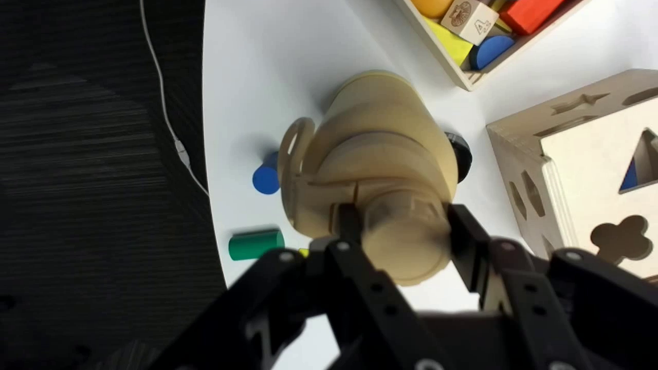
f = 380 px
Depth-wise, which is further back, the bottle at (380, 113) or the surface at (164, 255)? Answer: The surface at (164, 255).
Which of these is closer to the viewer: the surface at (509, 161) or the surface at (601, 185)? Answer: The surface at (601, 185).
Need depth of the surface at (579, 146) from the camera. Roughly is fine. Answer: 25 cm.
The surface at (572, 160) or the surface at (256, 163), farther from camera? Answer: The surface at (256, 163).
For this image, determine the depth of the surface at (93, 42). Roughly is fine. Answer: 115 cm.
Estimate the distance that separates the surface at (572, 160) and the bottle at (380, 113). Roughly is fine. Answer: 15 cm.
